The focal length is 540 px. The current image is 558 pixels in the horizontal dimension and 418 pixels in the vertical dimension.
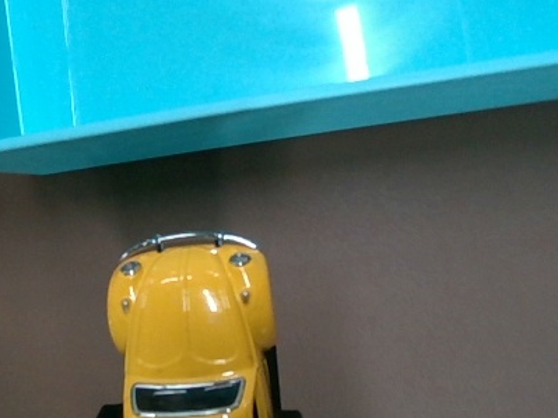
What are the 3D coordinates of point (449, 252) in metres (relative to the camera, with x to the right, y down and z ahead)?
(0.078, 0.020, 0.256)

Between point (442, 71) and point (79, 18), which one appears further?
point (79, 18)

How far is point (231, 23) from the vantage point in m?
0.265

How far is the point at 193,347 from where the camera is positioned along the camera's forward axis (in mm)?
135

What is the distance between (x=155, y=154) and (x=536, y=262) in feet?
0.595

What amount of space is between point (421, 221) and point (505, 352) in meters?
0.071

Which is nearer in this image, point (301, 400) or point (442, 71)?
point (442, 71)

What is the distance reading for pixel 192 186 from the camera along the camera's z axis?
0.263 meters

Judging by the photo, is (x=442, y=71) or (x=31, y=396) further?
(x=31, y=396)

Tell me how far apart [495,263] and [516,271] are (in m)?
0.010

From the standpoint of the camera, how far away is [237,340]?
137mm

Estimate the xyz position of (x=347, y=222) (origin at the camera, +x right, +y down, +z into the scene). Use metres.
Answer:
(0.032, 0.007, 0.258)

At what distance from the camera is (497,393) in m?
0.252

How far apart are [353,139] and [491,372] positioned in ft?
0.412

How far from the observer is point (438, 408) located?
252 mm

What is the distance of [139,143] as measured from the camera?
0.676 feet

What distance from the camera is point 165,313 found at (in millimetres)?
137

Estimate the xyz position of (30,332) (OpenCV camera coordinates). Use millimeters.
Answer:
(-127, 62, 262)

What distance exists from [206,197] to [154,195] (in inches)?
1.01

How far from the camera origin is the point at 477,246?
255 mm

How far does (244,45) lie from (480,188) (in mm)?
129
